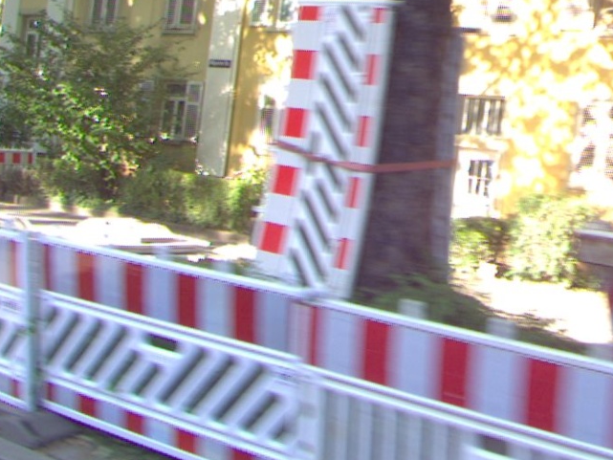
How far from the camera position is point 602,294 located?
4003 millimetres

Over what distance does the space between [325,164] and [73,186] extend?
18182 millimetres

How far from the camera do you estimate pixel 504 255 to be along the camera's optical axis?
55.6 ft

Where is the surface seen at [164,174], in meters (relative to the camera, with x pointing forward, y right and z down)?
(23.20, -3.11, -1.24)

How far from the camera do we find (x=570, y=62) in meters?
18.3

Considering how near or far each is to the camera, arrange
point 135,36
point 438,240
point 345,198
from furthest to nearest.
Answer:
point 135,36
point 438,240
point 345,198

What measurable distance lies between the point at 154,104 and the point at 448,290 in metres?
19.1

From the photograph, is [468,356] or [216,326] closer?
[216,326]

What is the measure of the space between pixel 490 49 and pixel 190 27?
1029cm

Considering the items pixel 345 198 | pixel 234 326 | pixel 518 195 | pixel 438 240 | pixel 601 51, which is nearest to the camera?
pixel 234 326

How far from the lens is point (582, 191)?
58.8 ft

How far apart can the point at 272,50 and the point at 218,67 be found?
1.86 metres

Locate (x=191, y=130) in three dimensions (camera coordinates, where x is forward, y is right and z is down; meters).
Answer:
(26.95, -2.94, -2.58)

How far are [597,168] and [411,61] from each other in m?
12.2

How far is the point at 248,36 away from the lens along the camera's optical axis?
24.9 m

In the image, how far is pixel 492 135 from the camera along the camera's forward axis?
21376 millimetres

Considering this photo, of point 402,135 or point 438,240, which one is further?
point 438,240

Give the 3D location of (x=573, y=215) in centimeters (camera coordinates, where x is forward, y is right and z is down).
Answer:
(1543, 446, -23)

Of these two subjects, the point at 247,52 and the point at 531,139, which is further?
the point at 247,52

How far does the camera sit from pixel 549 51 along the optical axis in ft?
61.2

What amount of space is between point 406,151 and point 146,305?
229 cm

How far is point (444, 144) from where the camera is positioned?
23.5 ft

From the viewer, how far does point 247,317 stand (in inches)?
177
